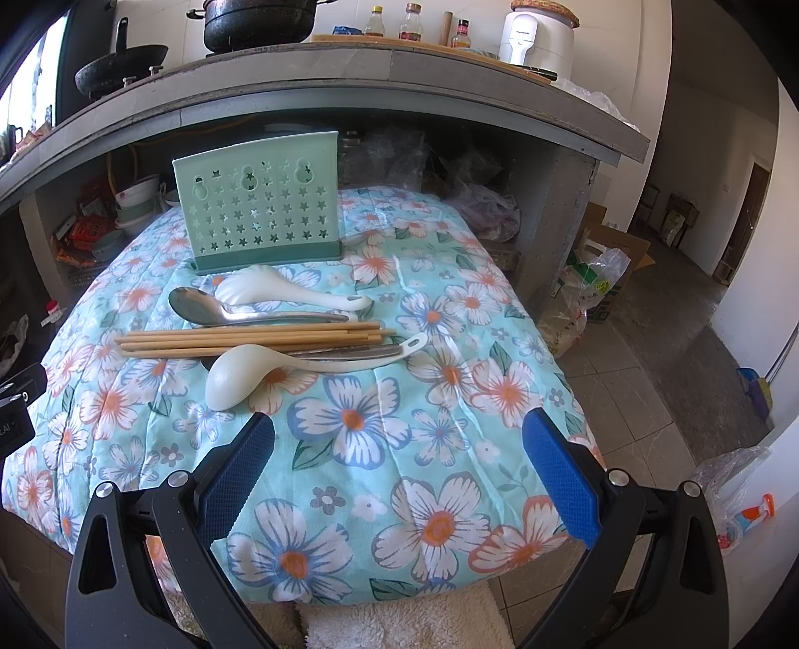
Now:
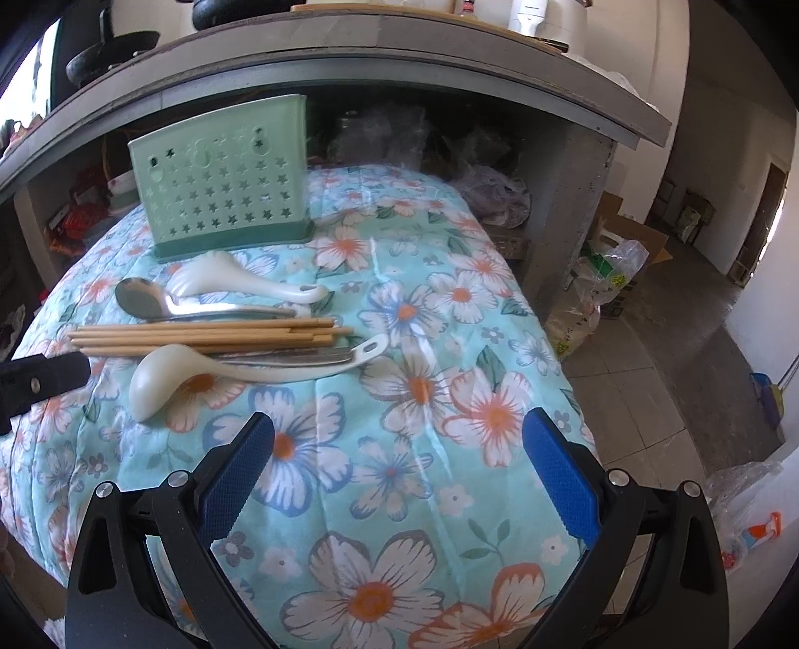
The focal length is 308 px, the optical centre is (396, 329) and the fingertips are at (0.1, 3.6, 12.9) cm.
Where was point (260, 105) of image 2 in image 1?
[305, 139]
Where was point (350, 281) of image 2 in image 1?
[385, 293]
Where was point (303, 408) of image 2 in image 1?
[369, 389]
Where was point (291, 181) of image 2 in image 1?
[330, 208]
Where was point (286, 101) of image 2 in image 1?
[328, 137]
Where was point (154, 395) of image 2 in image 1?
[238, 386]
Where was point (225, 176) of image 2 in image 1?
[270, 200]
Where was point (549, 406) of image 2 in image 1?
[547, 386]
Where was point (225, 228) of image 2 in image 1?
[266, 246]
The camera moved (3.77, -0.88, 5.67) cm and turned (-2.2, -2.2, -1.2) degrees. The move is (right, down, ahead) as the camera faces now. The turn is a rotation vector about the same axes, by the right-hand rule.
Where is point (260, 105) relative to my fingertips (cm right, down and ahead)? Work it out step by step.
Same point in image 1: (305, 139)
Lens distortion: too large to triangulate
Depth by eye ≈ 18.8 cm
Right of the camera ≈ -11.3 cm
Down from the camera ≈ -18.8 cm
Offset = (right, down, depth) - fingertips = (-11.3, -18.8, 18.8) - (0.1, 3.6, 12.9) = (-11.4, -22.4, 5.9) cm
Between the fingers? no
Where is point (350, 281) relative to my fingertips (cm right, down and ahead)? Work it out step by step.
Same point in image 1: (385, 293)
Lens distortion: small
Corrected for the turn = (385, 293) rotated by (2.2, 2.2, 1.2) degrees = (398, 281)
Shift in x = 398 - 350 = 48 px
Pixels from centre = 398 - 396 = 2 px
Depth = (focal length × move right - pixels from centre × move ahead) / shift = (308 × 3.77 - 2 × 5.67) / 48 = (1161.16 - 11.34) / 48 = 1149.82 / 48 = 24.0 cm
Right of the camera = (x - centre x) × depth / focal length = (350 - 396) × 24.0 / 308 = -3.6 cm
Down from the camera = (y - centre y) × depth / focal length = (281 - 329) × 24.0 / 308 = -3.7 cm
Offset = (right, down, depth) - fingertips = (-3.6, -3.7, 24.0) - (0.1, 3.6, 12.9) = (-3.7, -7.3, 11.1) cm
Between the fingers? no
